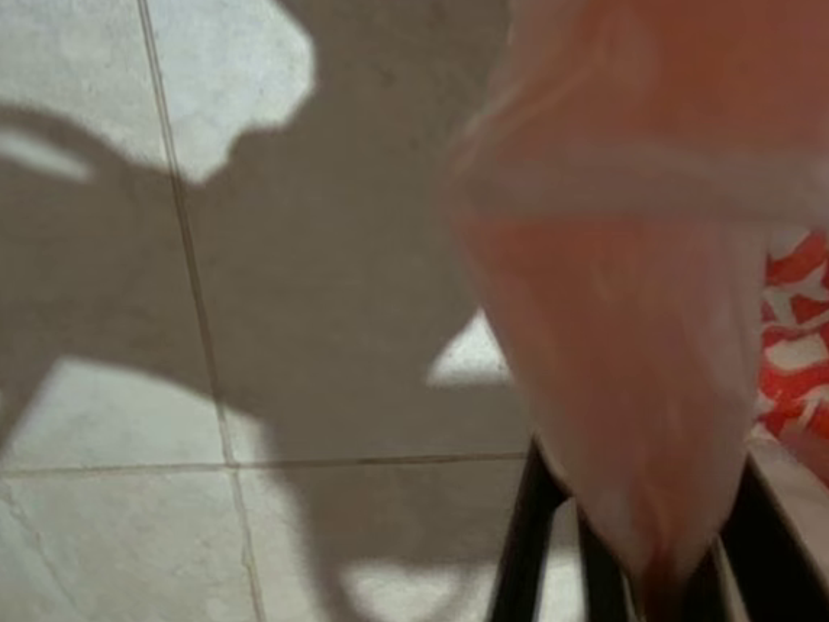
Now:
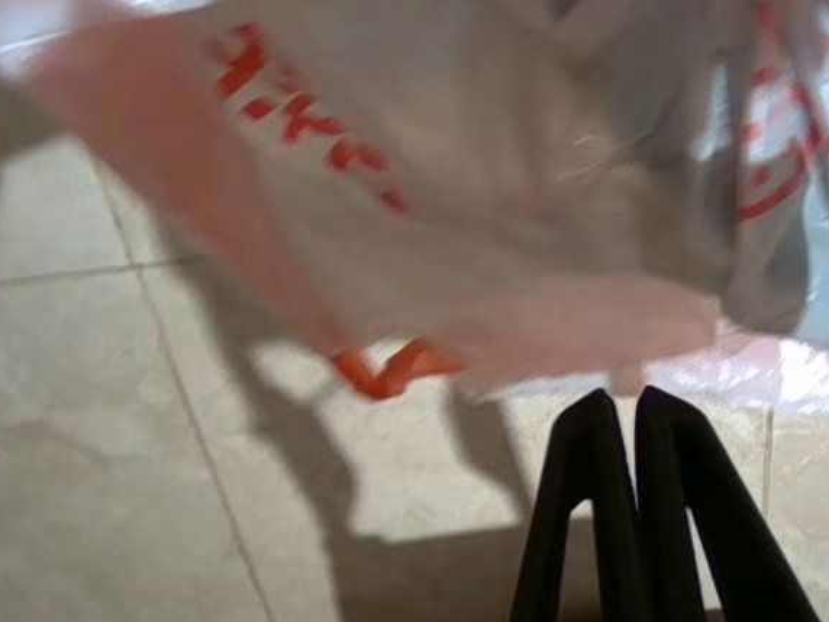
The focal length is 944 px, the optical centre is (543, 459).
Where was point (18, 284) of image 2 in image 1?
[87, 475]
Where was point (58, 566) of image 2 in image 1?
out of view
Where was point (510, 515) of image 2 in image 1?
out of view
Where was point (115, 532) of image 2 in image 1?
out of view
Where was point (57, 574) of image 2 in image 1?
out of view
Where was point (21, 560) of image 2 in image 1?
out of view
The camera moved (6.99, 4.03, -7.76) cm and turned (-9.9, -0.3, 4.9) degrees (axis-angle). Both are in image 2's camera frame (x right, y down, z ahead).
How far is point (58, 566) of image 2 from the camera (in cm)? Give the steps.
Match in image 1: out of view, so can't triangulate
Estimated depth ≈ 54.6 cm
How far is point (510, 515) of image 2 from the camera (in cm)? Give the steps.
Match in image 1: out of view, so can't triangulate
Estimated depth ≈ 55.0 cm
